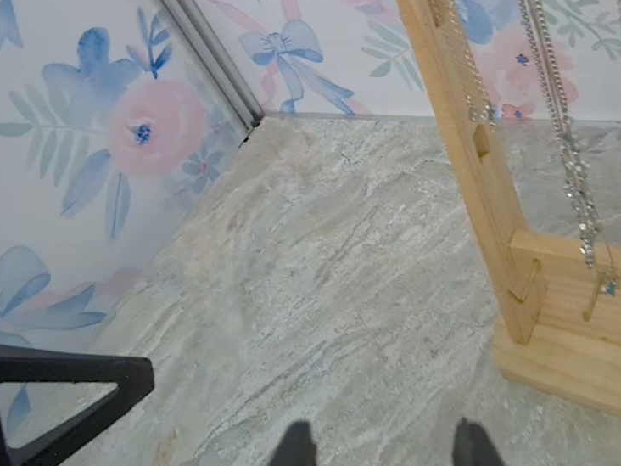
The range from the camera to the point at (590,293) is 16.1 inches.
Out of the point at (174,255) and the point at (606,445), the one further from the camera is the point at (174,255).
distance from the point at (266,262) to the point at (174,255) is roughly 5.8 inches
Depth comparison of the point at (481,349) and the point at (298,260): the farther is the point at (298,260).
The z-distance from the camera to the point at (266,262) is 24.9 inches.
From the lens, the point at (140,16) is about 29.5 inches away.
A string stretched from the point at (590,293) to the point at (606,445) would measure 3.8 inches.
